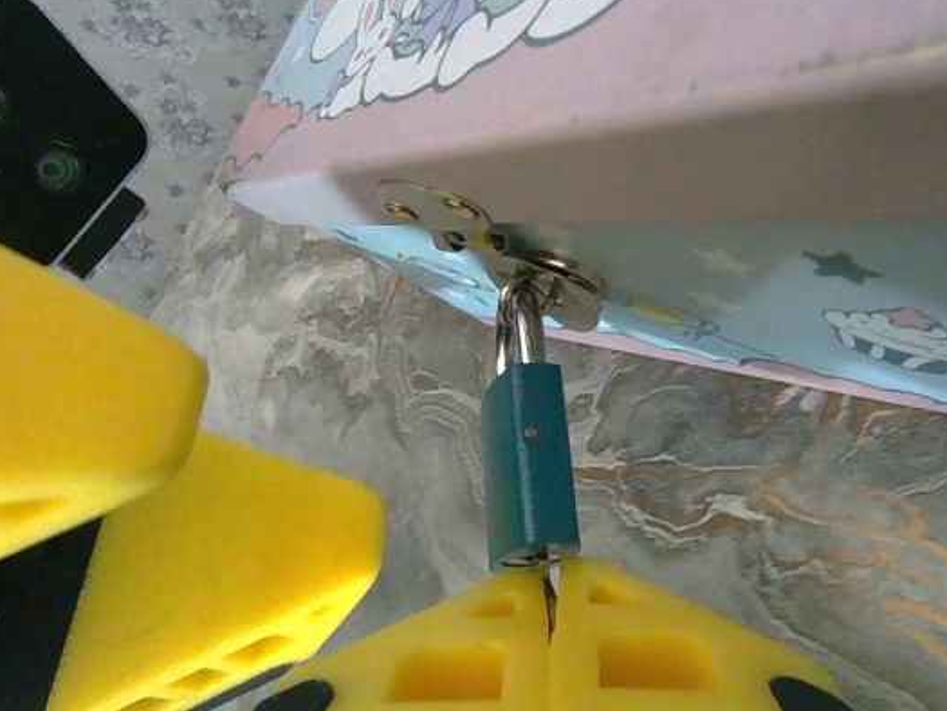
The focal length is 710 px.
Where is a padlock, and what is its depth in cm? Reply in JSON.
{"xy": [533, 526], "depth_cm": 8.5}
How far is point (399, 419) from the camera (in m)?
0.20
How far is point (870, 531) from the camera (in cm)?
10.0
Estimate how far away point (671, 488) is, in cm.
12.8
